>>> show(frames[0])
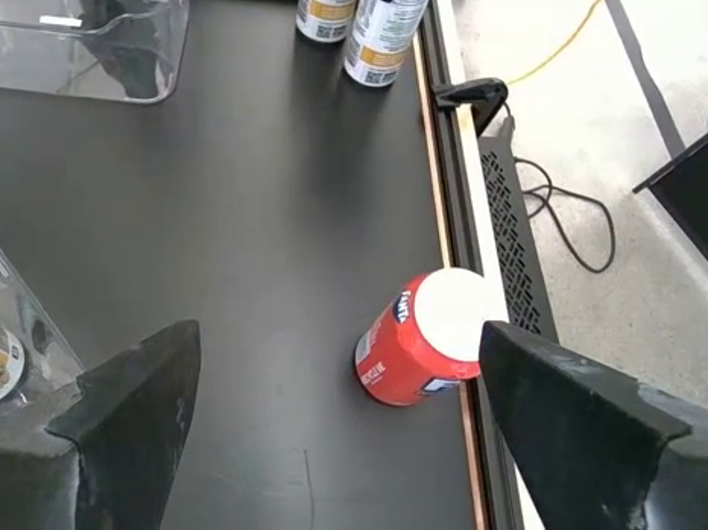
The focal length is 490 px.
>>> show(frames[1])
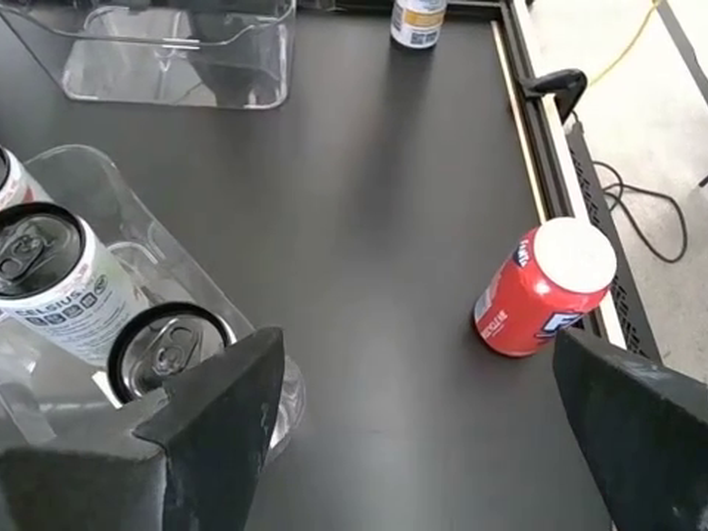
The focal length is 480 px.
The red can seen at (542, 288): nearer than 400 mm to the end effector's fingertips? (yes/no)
yes

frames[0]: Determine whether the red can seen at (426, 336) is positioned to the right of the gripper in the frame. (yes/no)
yes

